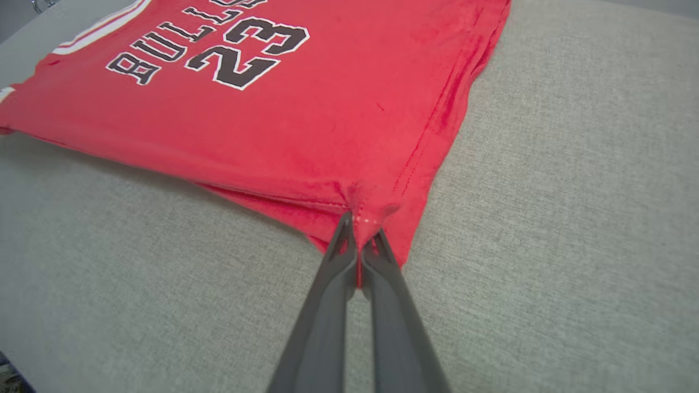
Is pixel (135, 50) nearer the camera than the garment at (273, 109), or is it the reverse?
the garment at (273, 109)
Which is the closer of the two, pixel (637, 301) or pixel (616, 122)?
pixel (637, 301)
Check: pixel (159, 273) nearer than 12 inches to camera? (yes/no)
yes
Give the depth of pixel (442, 225) relative to the camera. A rough figure will do.
6 inches
Say the depth of pixel (244, 271). A rough figure will do.
6 inches
